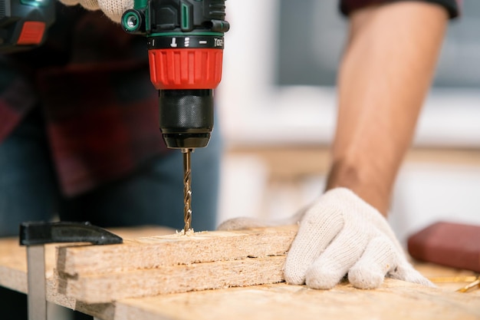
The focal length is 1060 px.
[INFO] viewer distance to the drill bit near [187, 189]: 828 mm
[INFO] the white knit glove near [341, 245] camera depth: 821 mm
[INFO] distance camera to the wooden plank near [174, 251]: 783 mm
